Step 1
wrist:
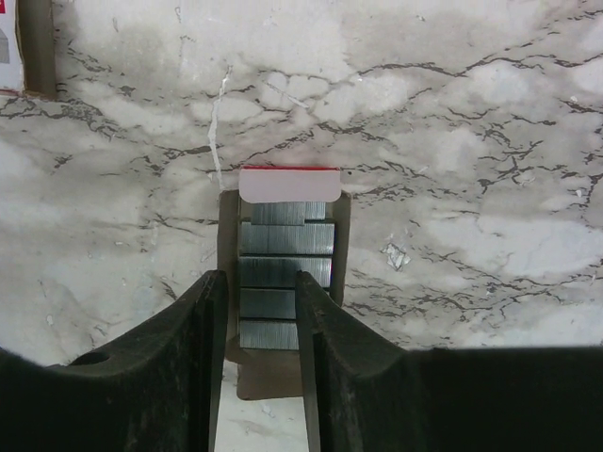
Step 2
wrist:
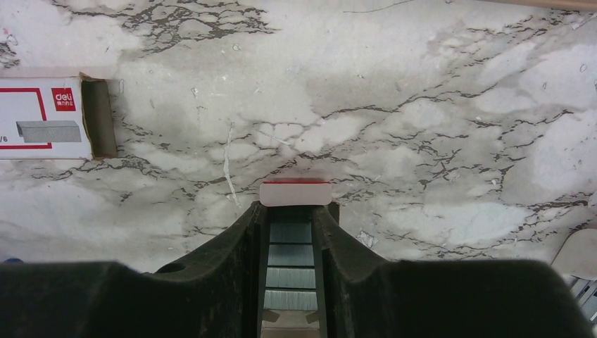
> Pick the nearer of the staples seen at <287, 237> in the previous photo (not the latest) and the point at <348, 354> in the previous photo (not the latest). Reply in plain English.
When the staples seen at <287, 237> in the previous photo (not the latest) and the point at <348, 354> in the previous photo (not the latest) are compared by distance to the camera, the closer is the point at <348, 354> in the previous photo (not the latest).
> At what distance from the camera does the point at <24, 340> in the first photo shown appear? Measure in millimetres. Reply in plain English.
The estimated depth of the point at <24, 340> in the first photo shown from the camera is 163 millimeters.
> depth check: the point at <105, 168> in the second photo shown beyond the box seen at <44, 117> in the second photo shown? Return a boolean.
True
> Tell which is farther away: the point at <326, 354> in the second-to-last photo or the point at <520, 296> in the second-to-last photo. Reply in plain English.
Ranking the point at <326, 354> in the second-to-last photo and the point at <520, 296> in the second-to-last photo by depth, the farther comes out as the point at <520, 296> in the second-to-last photo.
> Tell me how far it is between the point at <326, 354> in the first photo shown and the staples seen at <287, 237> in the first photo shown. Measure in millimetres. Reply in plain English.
A string stretched from the point at <326, 354> in the first photo shown to the staples seen at <287, 237> in the first photo shown would measure 81 millimeters.
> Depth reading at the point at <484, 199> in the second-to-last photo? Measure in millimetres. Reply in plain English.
The range from the camera to the point at <484, 199> in the second-to-last photo is 159 millimeters.
